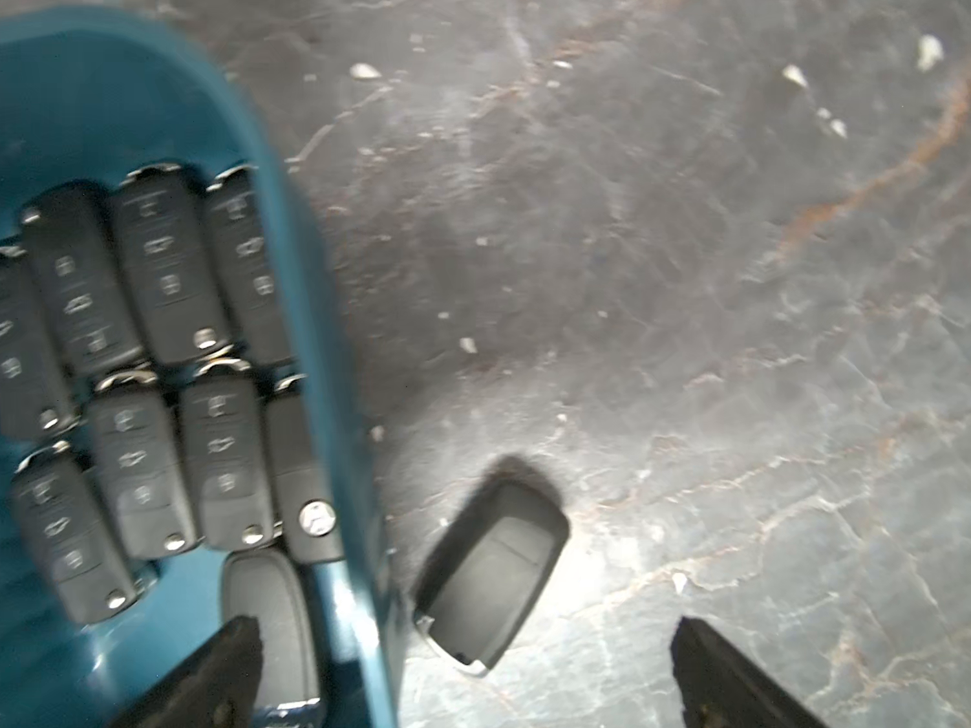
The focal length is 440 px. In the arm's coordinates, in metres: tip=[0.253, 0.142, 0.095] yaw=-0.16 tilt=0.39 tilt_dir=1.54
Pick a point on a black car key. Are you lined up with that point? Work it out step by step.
Black car key: pixel (11, 348)
Spot straight below the gripper: (485, 516)
Error right in the image ~ -0.178 m
Error up in the image ~ 0.058 m
Image right, in the arm's axes = (cos(yaw), sin(yaw)) = (cos(-0.16), sin(-0.16)) = (0.987, -0.159)
Image up, in the arm's axes = (-sin(yaw), cos(yaw)) = (0.159, 0.987)
Move = error right * image right + error up * image up = -0.178 * (0.987, -0.159) + 0.058 * (0.159, 0.987) = (-0.166, 0.086) m
Goal = tip + move = (0.253, 0.142) + (-0.166, 0.086) = (0.087, 0.228) m
Length of the move = sqrt((-0.166)**2 + 0.086**2) = 0.187 m
Lined up (within 0.02 m)? 0.187 >= 0.02, so no
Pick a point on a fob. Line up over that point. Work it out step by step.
Fob: pixel (154, 205)
Spot straight below the gripper: (485, 516)
Error right in the image ~ -0.120 m
Error up in the image ~ 0.106 m
Image right, in the arm's axes = (cos(yaw), sin(yaw)) = (cos(-0.16), sin(-0.16)) = (0.987, -0.159)
Image up, in the arm's axes = (-sin(yaw), cos(yaw)) = (0.159, 0.987)
Move = error right * image right + error up * image up = -0.120 * (0.987, -0.159) + 0.106 * (0.159, 0.987) = (-0.102, 0.124) m
Goal = tip + move = (0.253, 0.142) + (-0.102, 0.124) = (0.151, 0.266) m
Length of the move = sqrt((-0.102)**2 + 0.124**2) = 0.161 m
Lined up before the move (within 0.02 m)? 0.161 >= 0.02, so no
